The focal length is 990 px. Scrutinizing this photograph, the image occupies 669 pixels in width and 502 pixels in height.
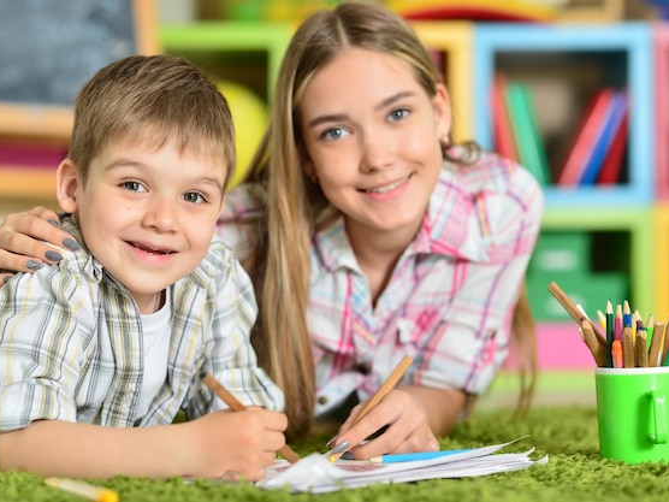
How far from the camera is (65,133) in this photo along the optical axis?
223cm

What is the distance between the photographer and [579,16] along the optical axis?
98.3 inches

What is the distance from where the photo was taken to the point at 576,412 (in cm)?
165

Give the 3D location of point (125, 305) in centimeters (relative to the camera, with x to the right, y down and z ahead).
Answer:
(-23, 6, 109)

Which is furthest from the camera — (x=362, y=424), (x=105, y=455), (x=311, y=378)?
(x=311, y=378)

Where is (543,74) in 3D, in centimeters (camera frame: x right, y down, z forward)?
(58, -49, 275)

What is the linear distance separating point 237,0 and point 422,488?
182 cm

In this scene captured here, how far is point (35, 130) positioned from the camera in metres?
2.20

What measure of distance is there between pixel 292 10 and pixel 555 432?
56.4 inches

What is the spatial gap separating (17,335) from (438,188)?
739 millimetres

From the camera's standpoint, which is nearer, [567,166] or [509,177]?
[509,177]

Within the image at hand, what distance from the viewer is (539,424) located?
1.47 meters

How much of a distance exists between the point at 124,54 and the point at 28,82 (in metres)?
0.23

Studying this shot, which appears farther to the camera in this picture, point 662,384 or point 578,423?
point 578,423

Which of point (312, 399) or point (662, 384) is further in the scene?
point (312, 399)

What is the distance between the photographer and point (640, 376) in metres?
1.03

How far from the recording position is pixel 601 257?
2.69 m

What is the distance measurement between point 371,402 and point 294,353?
0.32m

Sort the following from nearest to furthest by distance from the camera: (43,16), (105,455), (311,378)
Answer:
(105,455)
(311,378)
(43,16)

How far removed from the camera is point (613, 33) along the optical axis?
7.94 ft

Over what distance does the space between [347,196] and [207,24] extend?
1230mm

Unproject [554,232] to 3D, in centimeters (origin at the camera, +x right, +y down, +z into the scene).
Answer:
(54, -4, 246)

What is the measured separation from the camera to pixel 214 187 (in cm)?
107
